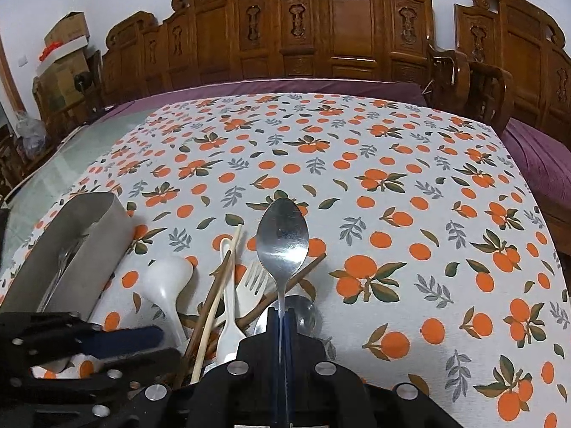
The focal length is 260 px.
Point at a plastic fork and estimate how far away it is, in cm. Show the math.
Pixel: (250, 292)
Edge pixels: (238, 283), (262, 297)
Size in pixels = sqrt((262 - 238)^2 + (297 - 283)^2) = 28 px
Real size: about 2.4 cm
Depth = focal length * real size / size in pixels = 260 * 2.4 / 28 = 22.3 cm
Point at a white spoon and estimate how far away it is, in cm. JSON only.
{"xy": [167, 275], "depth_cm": 21.6}
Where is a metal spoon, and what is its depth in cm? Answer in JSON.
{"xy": [282, 237], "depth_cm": 14.2}
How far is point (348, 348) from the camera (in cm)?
17.2
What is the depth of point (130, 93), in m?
1.333
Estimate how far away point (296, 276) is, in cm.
21.4
